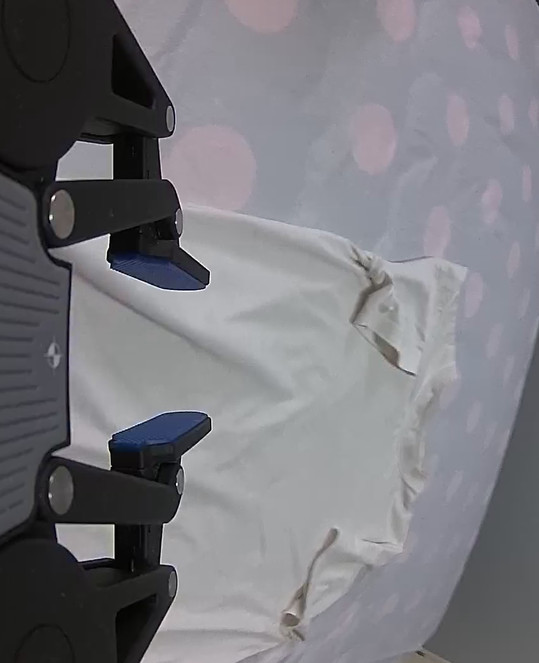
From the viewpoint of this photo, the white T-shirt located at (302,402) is 43 cm away.
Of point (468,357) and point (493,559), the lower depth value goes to point (468,357).
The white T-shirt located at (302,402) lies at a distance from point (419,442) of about 28 cm.
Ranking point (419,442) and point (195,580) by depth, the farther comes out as point (419,442).
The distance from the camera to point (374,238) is 45 cm.
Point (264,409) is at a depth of 40 cm.
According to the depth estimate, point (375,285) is 46 cm from the camera.
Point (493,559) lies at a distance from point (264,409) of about 177 cm.
